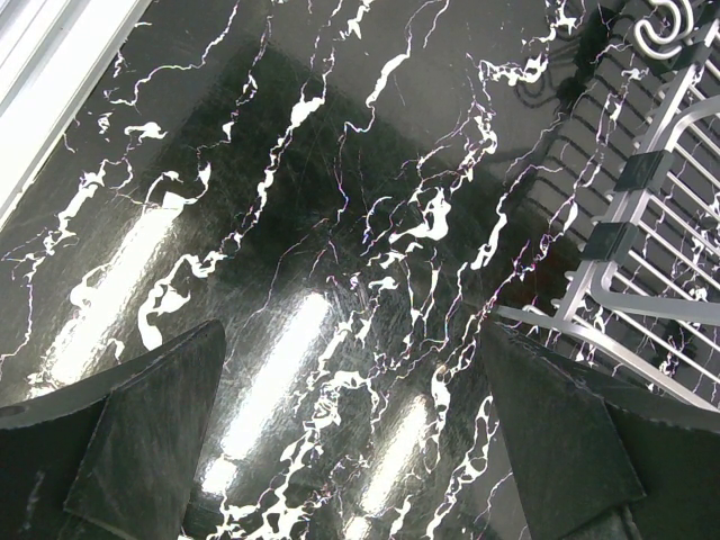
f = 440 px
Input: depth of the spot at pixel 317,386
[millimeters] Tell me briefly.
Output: The spot at pixel 317,386 sits 324 mm from the camera.
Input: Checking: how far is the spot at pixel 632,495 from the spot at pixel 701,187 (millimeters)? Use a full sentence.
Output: The estimated distance from the spot at pixel 701,187 to the spot at pixel 632,495 is 470 mm.
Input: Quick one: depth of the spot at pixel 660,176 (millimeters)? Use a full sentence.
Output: The distance between the lens and the spot at pixel 660,176 is 293 mm.
